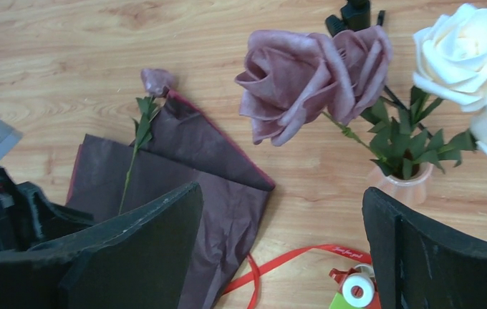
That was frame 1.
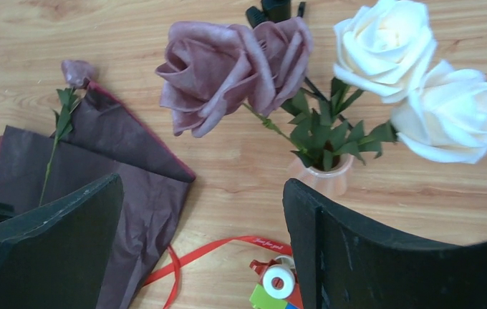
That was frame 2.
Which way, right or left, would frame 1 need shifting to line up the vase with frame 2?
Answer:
Left
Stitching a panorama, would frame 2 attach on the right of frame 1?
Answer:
Yes
